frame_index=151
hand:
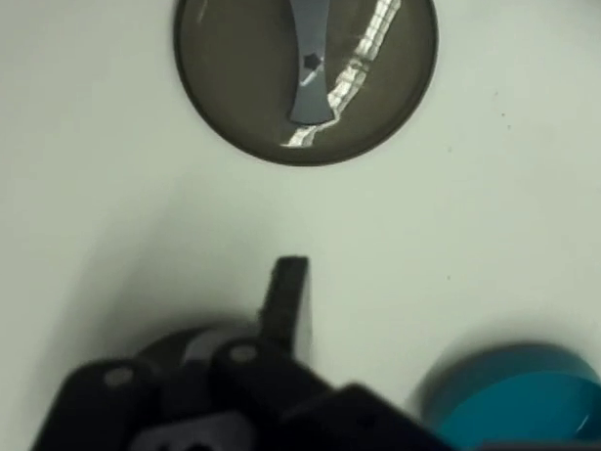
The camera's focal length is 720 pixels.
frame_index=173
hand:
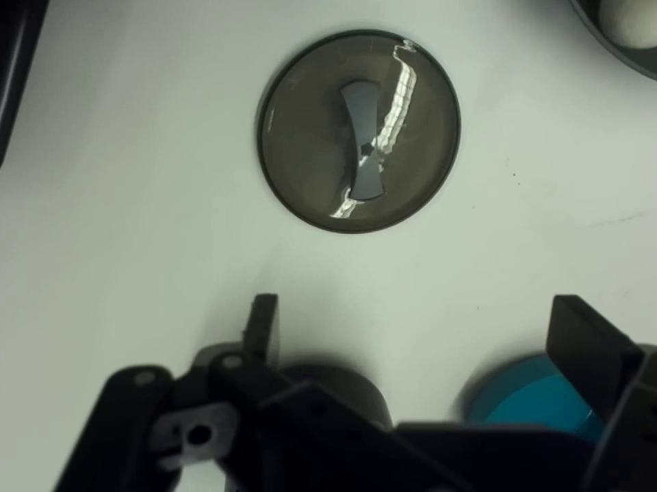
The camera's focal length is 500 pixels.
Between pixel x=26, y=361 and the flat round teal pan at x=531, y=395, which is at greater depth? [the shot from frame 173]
The flat round teal pan at x=531, y=395.
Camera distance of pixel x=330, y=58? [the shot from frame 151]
309 mm.
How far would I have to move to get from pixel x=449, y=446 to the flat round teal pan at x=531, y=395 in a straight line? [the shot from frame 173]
327 mm.
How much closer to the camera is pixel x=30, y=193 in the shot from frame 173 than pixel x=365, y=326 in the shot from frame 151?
135 mm.
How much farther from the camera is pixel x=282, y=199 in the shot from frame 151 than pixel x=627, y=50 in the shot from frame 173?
105 mm.
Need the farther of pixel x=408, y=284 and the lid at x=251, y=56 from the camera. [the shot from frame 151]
Pixel x=408, y=284.
